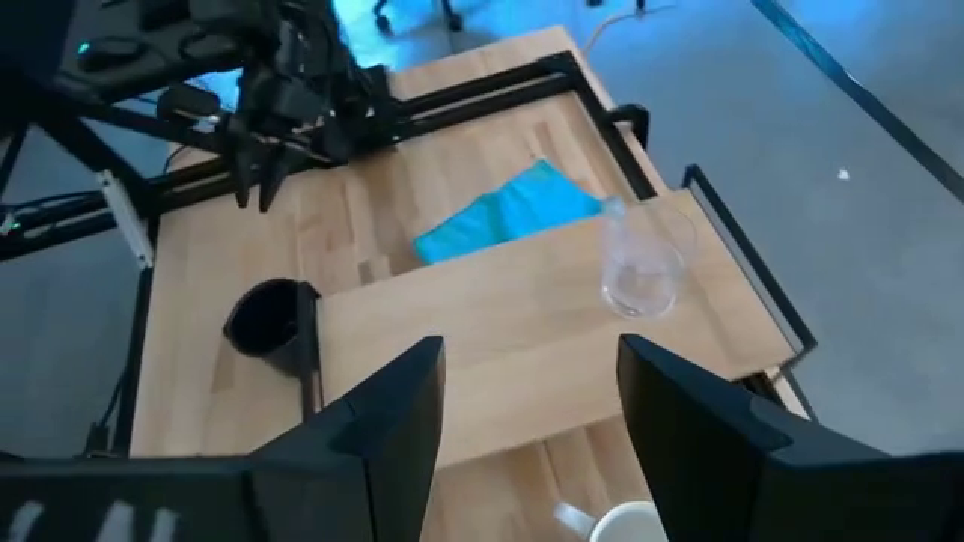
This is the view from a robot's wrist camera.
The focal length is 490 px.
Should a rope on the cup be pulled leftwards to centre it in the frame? Yes
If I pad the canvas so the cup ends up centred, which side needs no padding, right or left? Left
